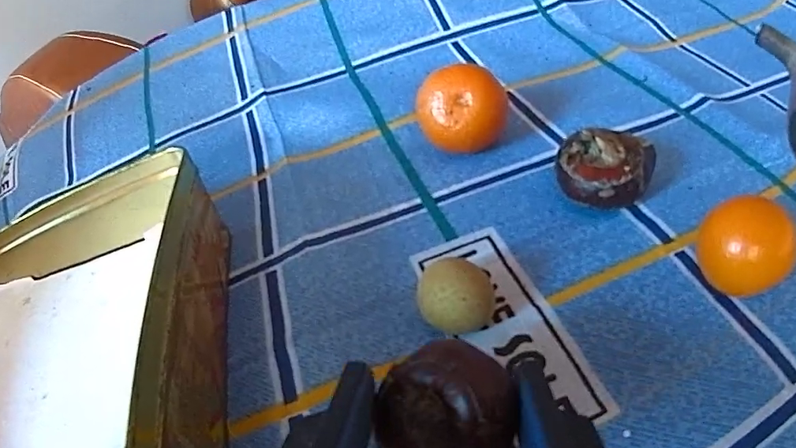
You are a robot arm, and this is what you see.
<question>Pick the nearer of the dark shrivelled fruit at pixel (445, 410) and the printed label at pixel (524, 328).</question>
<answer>dark shrivelled fruit</answer>
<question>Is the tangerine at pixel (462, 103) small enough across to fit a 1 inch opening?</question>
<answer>No</answer>
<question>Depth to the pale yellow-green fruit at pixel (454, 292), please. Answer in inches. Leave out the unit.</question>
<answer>6.1</answer>
